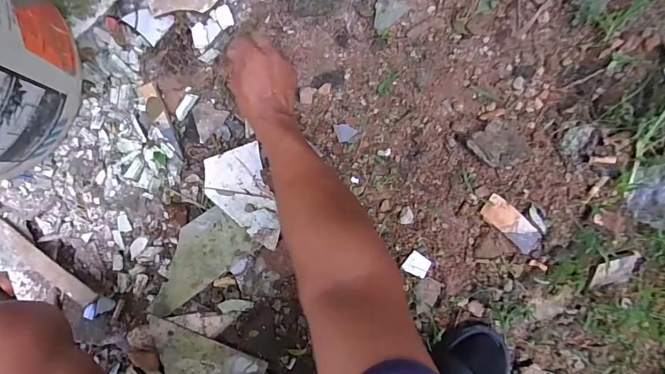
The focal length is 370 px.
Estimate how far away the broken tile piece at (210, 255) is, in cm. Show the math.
Endpoints: (149, 312), (250, 237)
True size ≈ 17.7 cm
Size in the image = √((250 - 149)² + (312 - 237)²) = 126 px
Distance = focal length × true size / size in the image = 370 × 17.7 / 126 = 52.0 cm
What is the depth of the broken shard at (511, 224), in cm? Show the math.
Endpoints: (486, 202), (537, 246)
True size ≈ 9.6 cm
Size in the image = √((537 - 486)² + (246 - 202)²) = 67 px
Distance = focal length × true size / size in the image = 370 × 9.6 / 67 = 53.0 cm
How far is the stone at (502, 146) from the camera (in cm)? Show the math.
Endpoints: (475, 155), (516, 127)
True size ≈ 6.9 cm
Size in the image = √((516 - 475)² + (155 - 127)²) = 50 px
Distance = focal length × true size / size in the image = 370 × 6.9 / 50 = 51.1 cm
